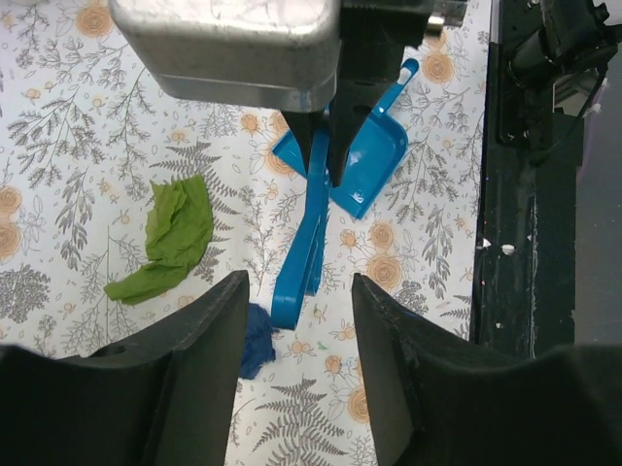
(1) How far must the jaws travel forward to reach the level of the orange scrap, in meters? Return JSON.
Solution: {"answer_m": null}
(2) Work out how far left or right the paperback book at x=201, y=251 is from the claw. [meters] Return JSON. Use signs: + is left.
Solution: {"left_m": null}
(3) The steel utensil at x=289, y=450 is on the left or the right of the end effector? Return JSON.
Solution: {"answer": null}
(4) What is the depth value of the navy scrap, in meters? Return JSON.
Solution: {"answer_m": 0.406}
